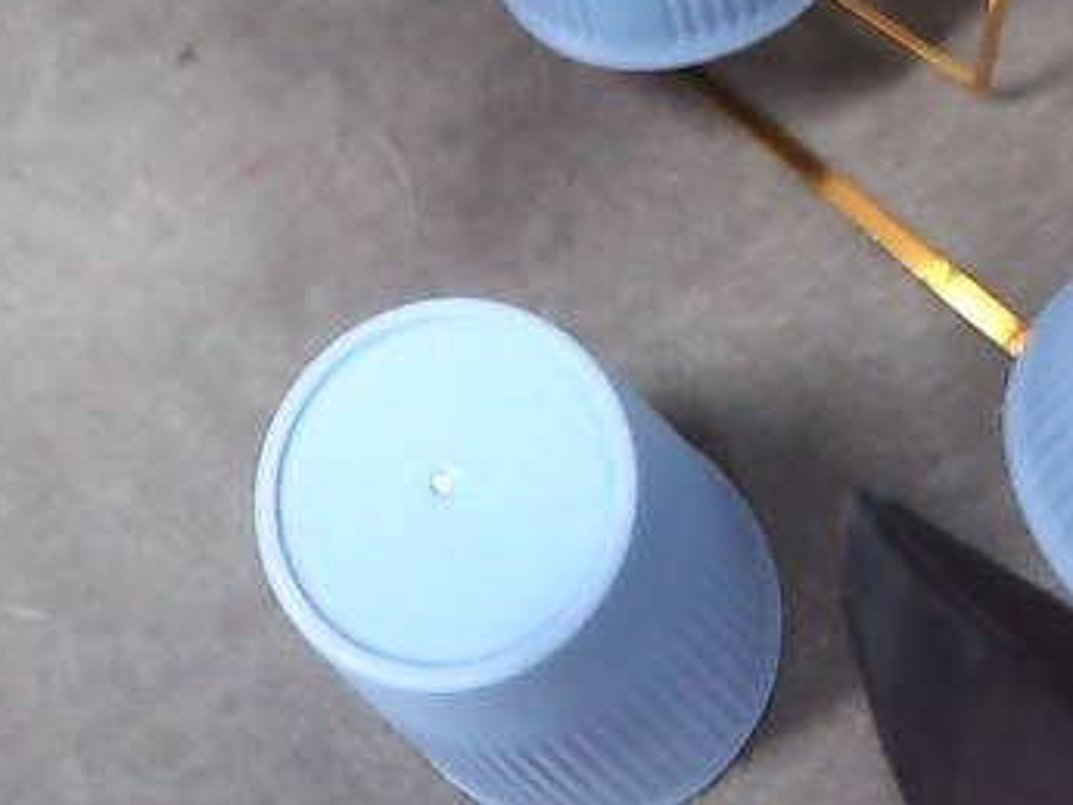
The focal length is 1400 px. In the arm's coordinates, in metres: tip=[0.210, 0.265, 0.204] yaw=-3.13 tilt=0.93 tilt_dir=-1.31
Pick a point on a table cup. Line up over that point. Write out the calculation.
Table cup: pixel (517, 554)
Going straight down, the gripper lands at: (654, 762)
Error right in the picture ~ -0.008 m
Error up in the picture ~ 0.018 m
Picture right, in the arm's axes = (cos(yaw), sin(yaw)) = (cos(-3.13), sin(-3.13)) = (-1.000, -0.012)
Picture up, in the arm's axes = (-sin(yaw), cos(yaw)) = (0.012, -1.000)
Move = error right * picture right + error up * picture up = -0.008 * (-1.000, -0.012) + 0.018 * (0.012, -1.000) = (0.008, -0.018) m
New position = tip + move = (0.210, 0.265) + (0.008, -0.018) = (0.218, 0.247) m
Length of the move = sqrt(0.008**2 + (-0.018)**2) = 0.01970 m
Lined up already (within 0.02 m)? 0.01970 < 0.02, so yes
